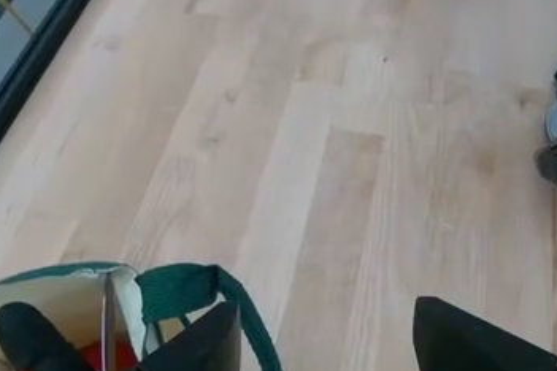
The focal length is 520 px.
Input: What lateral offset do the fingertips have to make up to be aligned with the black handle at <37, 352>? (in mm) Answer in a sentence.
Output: Laterally, the black handle at <37, 352> lies away from the gripper tips by 123 millimetres to the left.
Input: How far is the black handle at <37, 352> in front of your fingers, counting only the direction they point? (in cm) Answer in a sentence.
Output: Along the tool axis, the black handle at <37, 352> sits beyond the tool tip by 11.0 centimetres.
